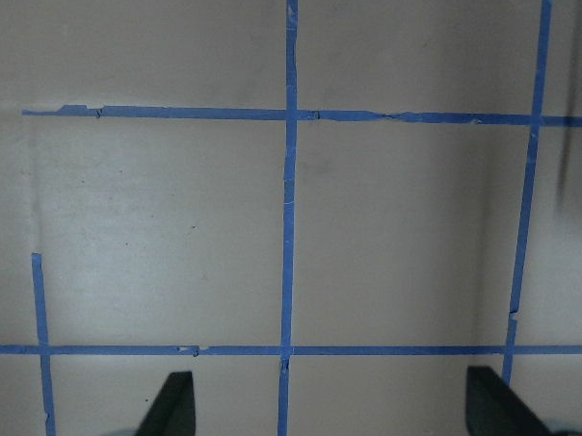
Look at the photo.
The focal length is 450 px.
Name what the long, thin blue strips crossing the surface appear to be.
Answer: blue tape lines
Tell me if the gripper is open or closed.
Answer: open
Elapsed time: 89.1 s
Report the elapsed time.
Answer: 89.1 s
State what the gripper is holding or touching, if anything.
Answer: The gripper isn't holding anything.
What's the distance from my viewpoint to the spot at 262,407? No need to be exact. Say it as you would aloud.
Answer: nineteen inches
